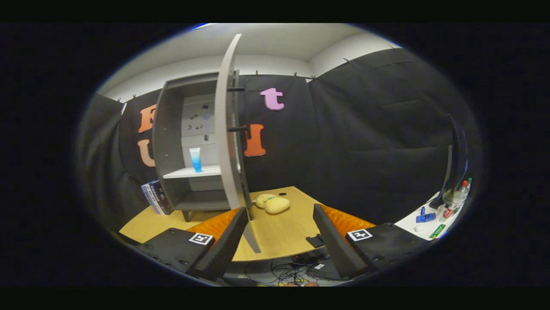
- From the camera, how far is the yellow plush toy seen at 271,203 in cm? Roughly is fine.
= 77
- In this picture, how far from the camera is pixel 355,66 in cm? Roughly is fine.
= 89
- depth from camera for pixel 270,108
[cm] Roughly is fine.
= 125
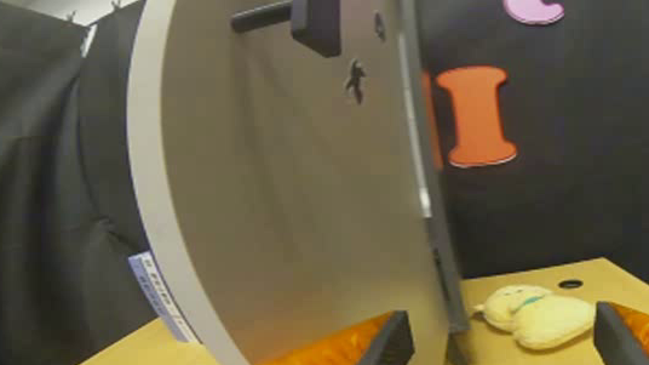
- From the camera, how far is the small pale yellow plush toy seen at 541,319 in cm? Roughly is fine.
= 56
- In this picture, how far from the camera is pixel 629,106 in cm? Roughly is fine.
= 90
- depth from camera for pixel 589,15
[cm] Roughly is fine.
= 93
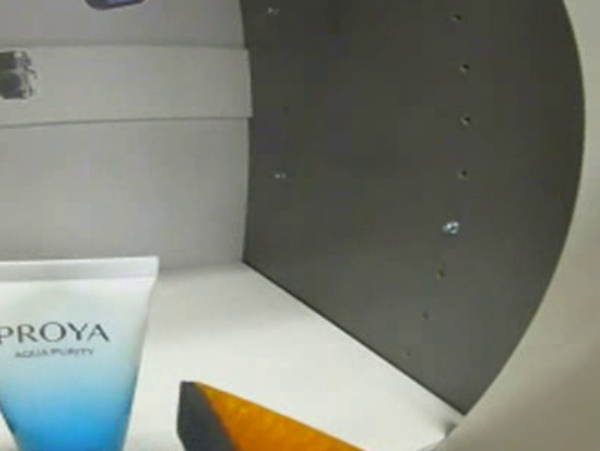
- From the camera, how far is the white cabinet floor seen at 304,347 in cm? Roughly is fine.
= 33
- In this picture, how far from the camera is pixel 169,15 in cm? Roughly is fine.
= 44
- depth from camera for pixel 125,30
[cm] Roughly is fine.
= 42
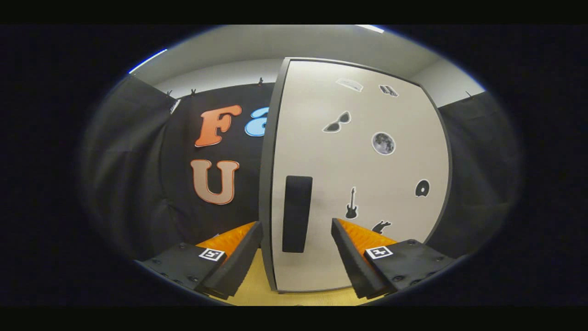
- From the camera, how far is the moon seen at 382,143 in cm? Roughly is fine.
= 22
- In this picture, how far from the camera is the guitar seen at 350,207 in cm? Roughly is fine.
= 22
- depth from camera for the single pale cabinet door seen at 368,174
[cm] Roughly is fine.
= 22
